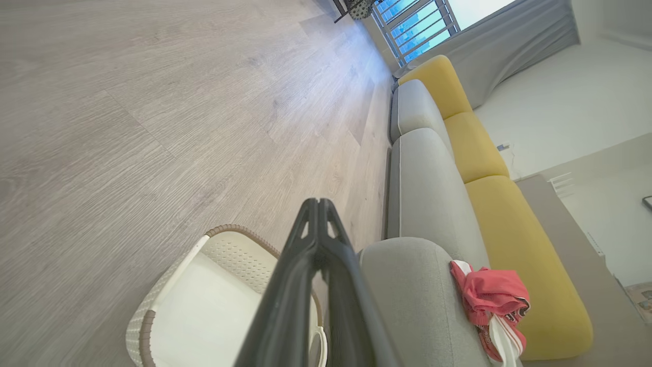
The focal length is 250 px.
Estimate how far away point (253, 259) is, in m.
0.464
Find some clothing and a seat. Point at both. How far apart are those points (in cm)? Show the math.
Clothing: at (489, 300), depth ≈ 54.1 cm
Seat: at (418, 300), depth ≈ 56.3 cm
Offset in the image plane ≈ 15.5 cm
Depth offset = 56.3 - 54.1 = 2.2 cm
Distance = √(offset in the image plane² + depth offset²) = √(15.5² + 2.2²) = 15.7 cm
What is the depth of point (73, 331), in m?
0.325
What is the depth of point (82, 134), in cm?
42.6
